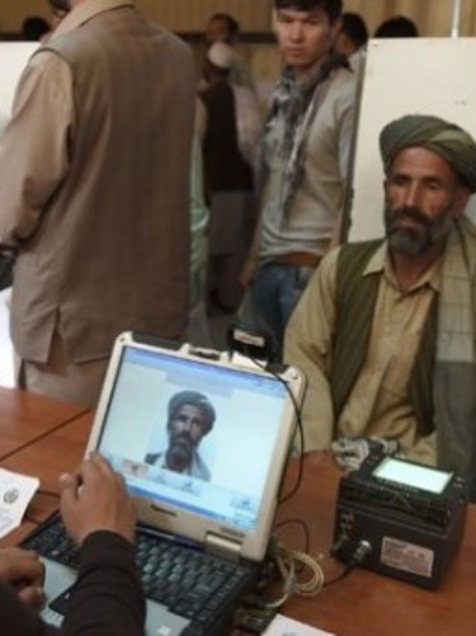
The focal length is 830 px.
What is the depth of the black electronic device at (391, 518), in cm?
113.2
